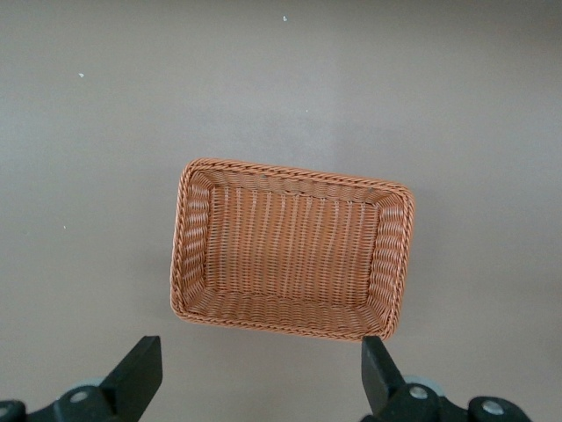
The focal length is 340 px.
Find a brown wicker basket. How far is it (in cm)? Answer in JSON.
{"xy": [285, 250], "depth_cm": 55.7}
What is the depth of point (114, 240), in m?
0.560
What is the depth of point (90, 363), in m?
0.576
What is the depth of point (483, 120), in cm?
54.9
